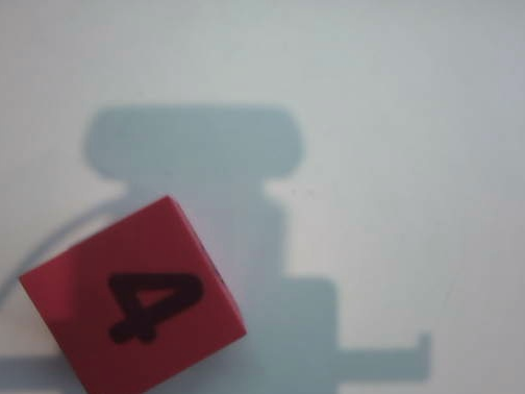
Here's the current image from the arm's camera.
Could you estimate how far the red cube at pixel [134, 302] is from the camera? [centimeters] 14.4 cm
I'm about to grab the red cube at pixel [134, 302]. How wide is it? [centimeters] 5.2 cm
